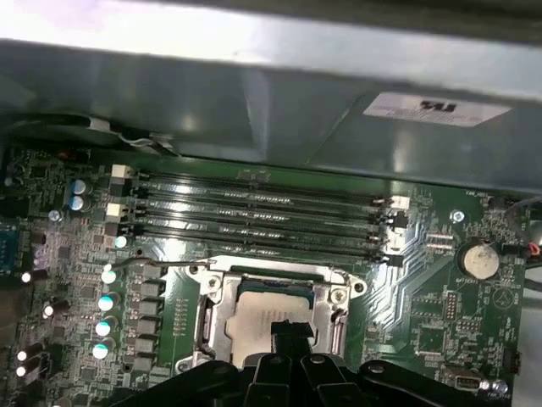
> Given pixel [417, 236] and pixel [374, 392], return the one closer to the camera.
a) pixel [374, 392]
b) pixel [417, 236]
a)
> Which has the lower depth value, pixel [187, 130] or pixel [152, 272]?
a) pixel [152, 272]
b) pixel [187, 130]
b)
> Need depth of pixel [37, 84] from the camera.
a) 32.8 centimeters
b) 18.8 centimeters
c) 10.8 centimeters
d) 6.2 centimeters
c)
